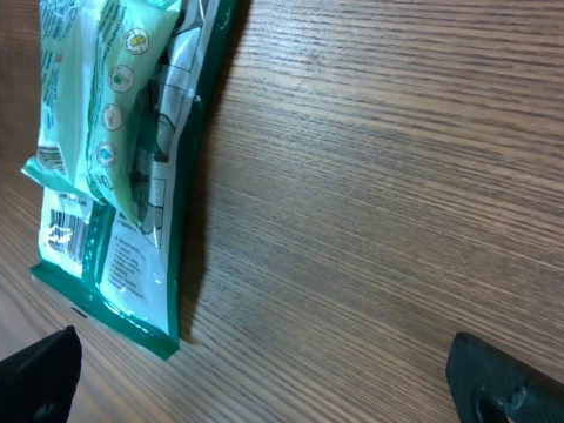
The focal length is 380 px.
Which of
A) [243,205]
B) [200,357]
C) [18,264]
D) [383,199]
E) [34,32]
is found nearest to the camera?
[383,199]

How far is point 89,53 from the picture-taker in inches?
7.11

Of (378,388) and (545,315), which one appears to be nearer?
(545,315)

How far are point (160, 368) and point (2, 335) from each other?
24.7cm

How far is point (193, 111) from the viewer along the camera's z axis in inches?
7.53

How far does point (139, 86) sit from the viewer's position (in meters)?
0.184

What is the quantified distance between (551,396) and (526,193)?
9.0 cm

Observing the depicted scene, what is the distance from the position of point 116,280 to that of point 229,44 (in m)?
0.159

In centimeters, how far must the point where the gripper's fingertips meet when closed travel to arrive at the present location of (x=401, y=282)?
8.7

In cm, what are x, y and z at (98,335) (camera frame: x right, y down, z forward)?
(-14.3, 9.6, 28.8)

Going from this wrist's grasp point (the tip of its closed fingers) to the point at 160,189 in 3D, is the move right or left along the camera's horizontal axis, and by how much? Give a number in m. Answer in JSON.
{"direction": "left", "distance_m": 0.061}

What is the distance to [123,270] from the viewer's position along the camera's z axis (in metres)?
0.235

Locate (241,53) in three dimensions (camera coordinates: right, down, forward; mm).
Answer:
(-20, -78, 187)

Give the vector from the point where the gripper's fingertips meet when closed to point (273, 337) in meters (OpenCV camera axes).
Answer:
(0.000, 0.032, 0.106)

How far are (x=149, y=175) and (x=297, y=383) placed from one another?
0.444 feet

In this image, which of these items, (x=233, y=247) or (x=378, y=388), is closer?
(x=378, y=388)

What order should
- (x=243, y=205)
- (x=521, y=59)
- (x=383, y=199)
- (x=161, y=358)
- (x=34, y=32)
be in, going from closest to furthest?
(x=521, y=59), (x=383, y=199), (x=243, y=205), (x=161, y=358), (x=34, y=32)

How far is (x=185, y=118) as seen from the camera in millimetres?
190

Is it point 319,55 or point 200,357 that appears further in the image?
point 200,357

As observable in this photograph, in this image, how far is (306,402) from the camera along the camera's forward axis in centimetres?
19.6

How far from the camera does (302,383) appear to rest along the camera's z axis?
195 mm

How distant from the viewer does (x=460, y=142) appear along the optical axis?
0.473 ft

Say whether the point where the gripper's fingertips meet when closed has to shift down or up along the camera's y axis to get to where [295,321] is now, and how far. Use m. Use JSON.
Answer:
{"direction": "down", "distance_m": 0.021}

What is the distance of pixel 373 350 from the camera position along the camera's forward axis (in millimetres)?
173

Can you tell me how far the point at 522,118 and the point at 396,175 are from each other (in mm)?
46

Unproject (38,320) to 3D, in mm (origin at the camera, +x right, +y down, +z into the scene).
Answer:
(-224, 100, 337)

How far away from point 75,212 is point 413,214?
21.5 cm
